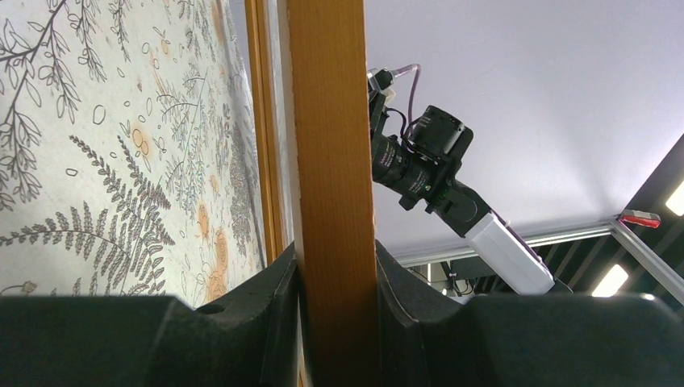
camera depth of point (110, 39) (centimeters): 14.1
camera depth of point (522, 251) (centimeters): 51.1
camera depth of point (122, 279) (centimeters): 12.5
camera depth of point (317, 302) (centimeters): 9.0
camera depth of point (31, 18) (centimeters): 10.0
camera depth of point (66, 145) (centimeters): 10.6
